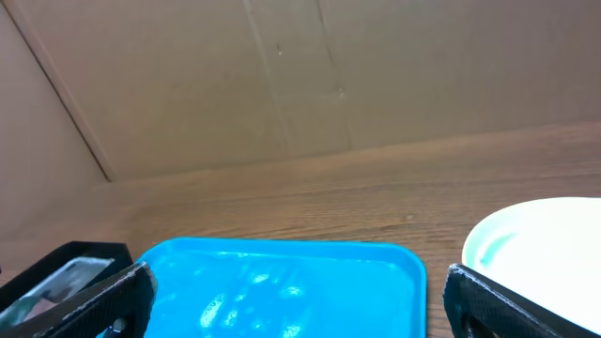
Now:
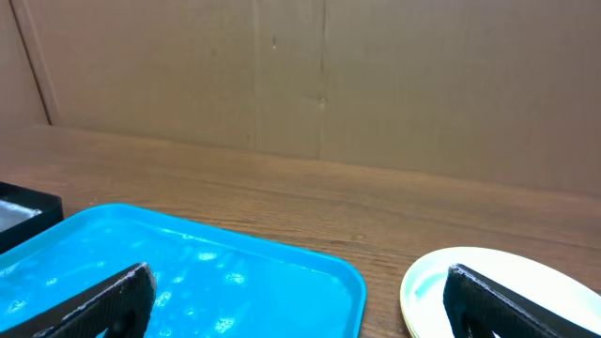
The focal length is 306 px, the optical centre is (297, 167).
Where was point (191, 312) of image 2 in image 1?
[258, 325]
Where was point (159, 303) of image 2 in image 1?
[227, 323]
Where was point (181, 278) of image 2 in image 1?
[243, 295]
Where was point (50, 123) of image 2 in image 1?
[108, 180]
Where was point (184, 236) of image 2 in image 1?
[239, 254]
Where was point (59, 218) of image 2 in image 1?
[129, 262]
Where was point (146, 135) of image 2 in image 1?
[187, 169]
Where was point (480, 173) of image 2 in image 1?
[529, 118]
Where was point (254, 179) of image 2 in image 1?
[293, 185]
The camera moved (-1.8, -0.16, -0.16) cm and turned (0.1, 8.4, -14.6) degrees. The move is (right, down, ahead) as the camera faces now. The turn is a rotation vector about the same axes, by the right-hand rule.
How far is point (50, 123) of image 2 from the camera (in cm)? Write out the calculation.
Match in image 1: (108, 180)
Lens distortion: small
Without the rotation = (108, 180) rotated by (-0.1, -8.4, 14.6) degrees = (43, 122)
Parallax in x = 43 - 50 = -7 px, too small to triangulate
Depth ~ 89.5 cm
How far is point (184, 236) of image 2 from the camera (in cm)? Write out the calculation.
Match in image 1: (239, 254)
Lens distortion: small
Without the rotation = (239, 254) rotated by (-0.1, -8.4, 14.6) degrees = (170, 234)
Parallax in x = 170 - 184 = -14 px
Pixels from centre = 170 - 297 = -127 px
Depth = (focal length * move right - pixels from centre * move ahead) / parallax = (306 * (-1.8) - (-127) * (-0.16)) / (-14) = (-550.8 - 20.32) / (-14) = -571.12 / (-14) = 40.8 cm
